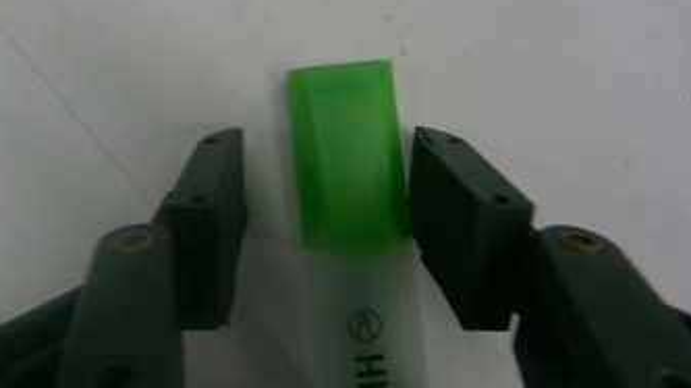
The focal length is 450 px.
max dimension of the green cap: 0.041m.
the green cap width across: 0.022m.
